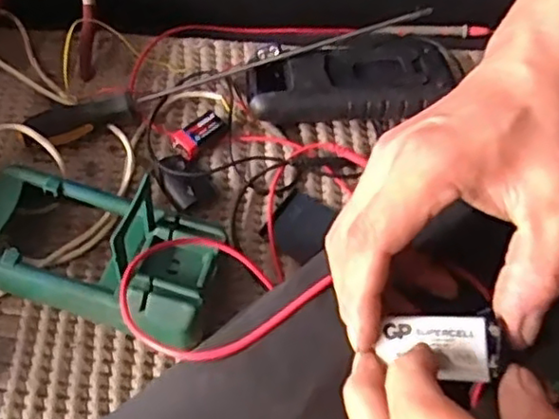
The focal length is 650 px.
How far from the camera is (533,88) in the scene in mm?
299

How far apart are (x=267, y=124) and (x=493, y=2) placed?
0.28m

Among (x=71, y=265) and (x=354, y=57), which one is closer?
(x=71, y=265)

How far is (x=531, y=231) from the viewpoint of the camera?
285 millimetres

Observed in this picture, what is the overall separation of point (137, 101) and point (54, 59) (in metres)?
0.13

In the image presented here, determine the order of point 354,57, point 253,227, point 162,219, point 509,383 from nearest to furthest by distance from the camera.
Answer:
point 509,383
point 162,219
point 253,227
point 354,57

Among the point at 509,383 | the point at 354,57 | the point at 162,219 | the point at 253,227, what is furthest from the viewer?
the point at 354,57

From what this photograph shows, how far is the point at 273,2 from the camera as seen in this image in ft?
2.22

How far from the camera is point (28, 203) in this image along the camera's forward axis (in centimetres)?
53.9

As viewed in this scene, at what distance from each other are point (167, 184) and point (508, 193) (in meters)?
0.33

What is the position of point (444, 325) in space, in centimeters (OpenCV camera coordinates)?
(6.8, 4.8, 29.3)

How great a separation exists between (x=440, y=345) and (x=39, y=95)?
473 millimetres

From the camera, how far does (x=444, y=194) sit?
11.05 inches

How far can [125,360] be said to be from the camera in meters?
0.49

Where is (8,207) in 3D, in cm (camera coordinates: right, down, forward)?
(-21.5, -0.1, 49.6)

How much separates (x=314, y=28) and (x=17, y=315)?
417 millimetres

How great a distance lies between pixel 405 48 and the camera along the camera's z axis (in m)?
0.63

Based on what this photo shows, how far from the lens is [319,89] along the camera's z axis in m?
0.58

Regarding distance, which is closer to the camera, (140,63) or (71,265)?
(71,265)

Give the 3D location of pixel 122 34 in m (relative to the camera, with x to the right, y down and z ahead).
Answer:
(-0.165, -0.185, 0.658)

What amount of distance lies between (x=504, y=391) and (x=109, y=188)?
1.272ft

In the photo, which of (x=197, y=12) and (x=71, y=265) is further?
(x=197, y=12)

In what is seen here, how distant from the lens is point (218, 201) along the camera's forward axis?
1.882 ft
